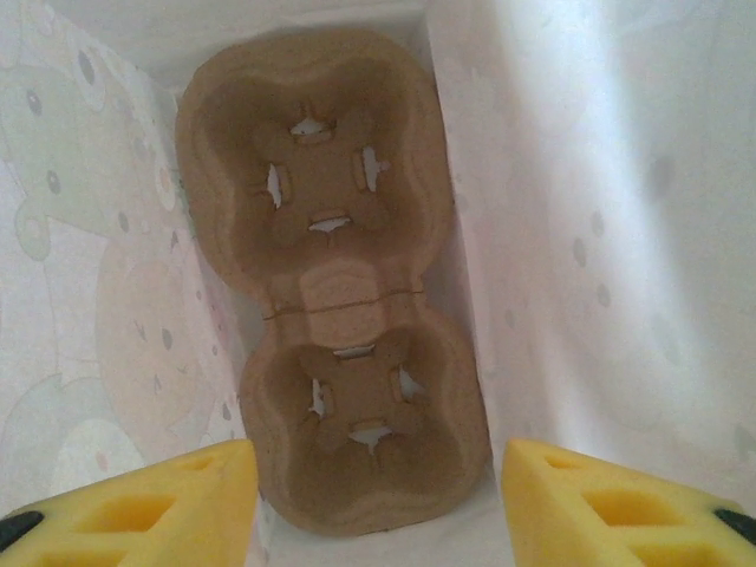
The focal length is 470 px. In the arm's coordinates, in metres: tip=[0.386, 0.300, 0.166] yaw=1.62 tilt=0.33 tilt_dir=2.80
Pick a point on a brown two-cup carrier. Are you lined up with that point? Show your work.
Brown two-cup carrier: at (331, 295)
Spot straight below the gripper: (345, 333)
Error right in the picture ≈ -0.006 m
Error up in the picture ≈ 0.016 m
Picture right, in the arm's axes = (cos(yaw), sin(yaw)) = (cos(1.62), sin(1.62)) = (-0.049, 0.999)
Picture up, in the arm's axes = (-sin(yaw), cos(yaw)) = (-0.999, -0.049)
Move = error right × picture right + error up × picture up = -0.006 × (-0.049, 0.999) + 0.016 × (-0.999, -0.049) = (-0.016, -0.007) m
New position = tip + move = (0.386, 0.300) + (-0.016, -0.007) = (0.370, 0.293) m
Length of the move = √((-0.016)² + (-0.007)²) = 0.017 m
Lined up (within 0.02 m)? 0.017 < 0.02, so yes
